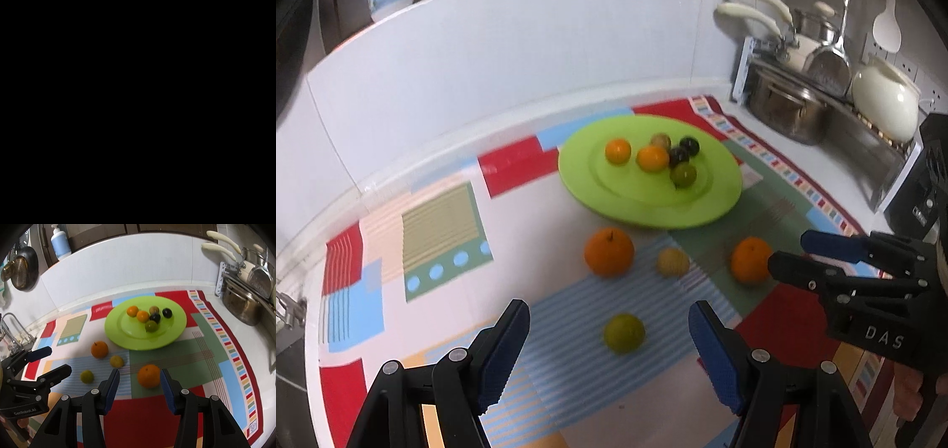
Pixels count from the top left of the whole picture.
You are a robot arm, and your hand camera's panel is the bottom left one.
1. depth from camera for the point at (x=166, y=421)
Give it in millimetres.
125mm.
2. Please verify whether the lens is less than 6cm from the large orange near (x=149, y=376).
No.
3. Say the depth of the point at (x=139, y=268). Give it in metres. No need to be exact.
0.31m.
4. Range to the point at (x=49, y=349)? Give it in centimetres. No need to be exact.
15cm.
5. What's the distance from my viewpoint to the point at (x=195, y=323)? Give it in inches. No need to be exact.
10in.
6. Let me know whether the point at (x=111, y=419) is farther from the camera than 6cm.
Yes.
